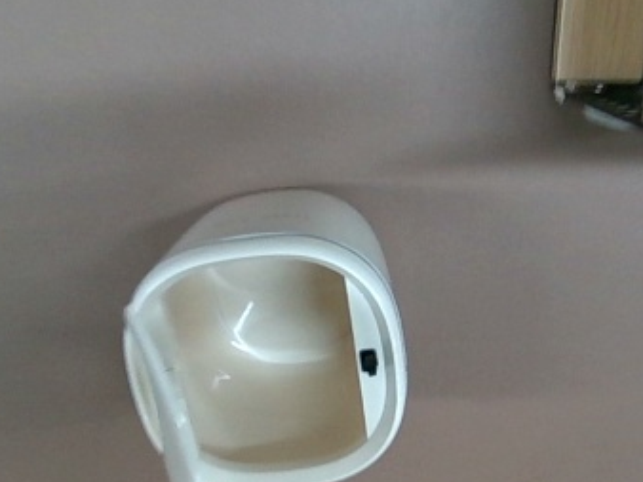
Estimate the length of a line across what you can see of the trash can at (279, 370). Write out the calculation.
Actual size ≈ 14.0 cm
Endpoints: (145, 425), (401, 321)
Size in the image = √((401 − 145)² + (425 − 321)²) = 276 px
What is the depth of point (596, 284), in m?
0.491
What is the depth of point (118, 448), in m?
0.541
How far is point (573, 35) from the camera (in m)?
0.381
